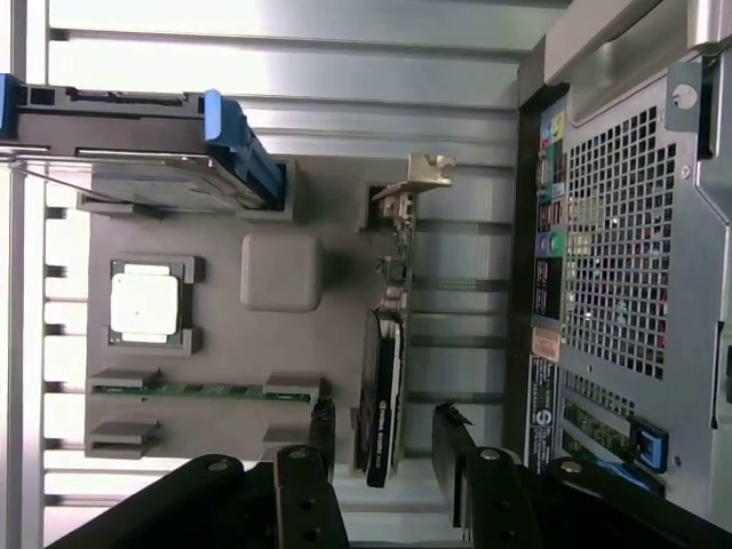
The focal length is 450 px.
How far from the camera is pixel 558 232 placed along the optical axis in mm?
265

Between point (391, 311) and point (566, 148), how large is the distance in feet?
0.452

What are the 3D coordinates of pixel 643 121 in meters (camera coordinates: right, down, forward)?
(0.120, -0.068, 0.193)

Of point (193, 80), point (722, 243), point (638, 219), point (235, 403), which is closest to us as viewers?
point (722, 243)

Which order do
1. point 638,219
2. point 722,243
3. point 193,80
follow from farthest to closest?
point 193,80
point 638,219
point 722,243

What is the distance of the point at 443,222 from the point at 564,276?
90 mm

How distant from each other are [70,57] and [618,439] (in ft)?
1.324

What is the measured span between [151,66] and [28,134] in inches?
7.26

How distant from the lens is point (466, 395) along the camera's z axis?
316mm

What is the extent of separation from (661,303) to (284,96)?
25.5 cm

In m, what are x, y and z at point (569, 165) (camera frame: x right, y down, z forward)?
(0.116, -0.065, 0.255)

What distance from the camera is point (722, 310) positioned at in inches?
5.74

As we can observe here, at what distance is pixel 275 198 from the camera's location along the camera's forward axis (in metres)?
0.260

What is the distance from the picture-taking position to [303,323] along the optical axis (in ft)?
1.010

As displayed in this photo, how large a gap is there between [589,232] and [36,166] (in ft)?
0.823

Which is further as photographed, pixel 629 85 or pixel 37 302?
pixel 37 302

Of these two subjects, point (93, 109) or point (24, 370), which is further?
point (24, 370)

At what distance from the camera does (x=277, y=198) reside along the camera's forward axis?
10.36 inches

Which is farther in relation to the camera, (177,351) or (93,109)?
(177,351)

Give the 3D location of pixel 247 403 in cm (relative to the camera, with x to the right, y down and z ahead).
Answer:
(-7.3, 7.7, 28.1)

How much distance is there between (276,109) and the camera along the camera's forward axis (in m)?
0.308

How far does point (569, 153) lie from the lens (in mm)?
254

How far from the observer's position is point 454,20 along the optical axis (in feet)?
1.005
